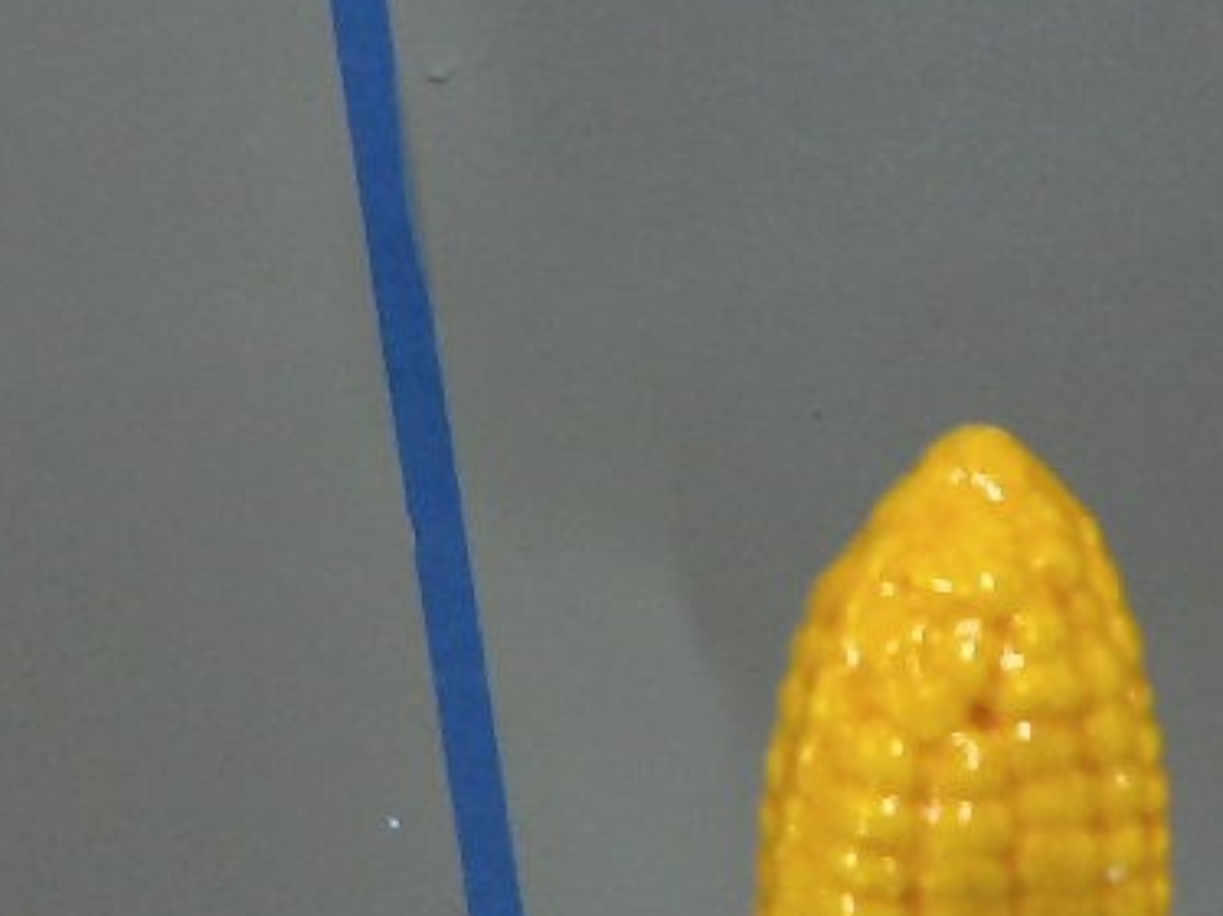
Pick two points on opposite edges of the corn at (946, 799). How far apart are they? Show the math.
Actual size ≈ 3.8 cm
Endpoints: (766, 799), (1165, 799)
Size in the image = 1165 - 766 = 399 px
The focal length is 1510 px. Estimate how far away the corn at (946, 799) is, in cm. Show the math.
Depth = focal length * actual size / size in the image = 1510 * 3.8 / 399 = 14.4 cm
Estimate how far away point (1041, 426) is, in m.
0.243
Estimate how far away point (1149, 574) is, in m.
0.243
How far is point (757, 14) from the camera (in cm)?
24.2
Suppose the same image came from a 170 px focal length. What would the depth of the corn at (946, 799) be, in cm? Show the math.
Depth = focal length * actual size / size in the image = 170 * 3.8 / 399 = 1.6 cm
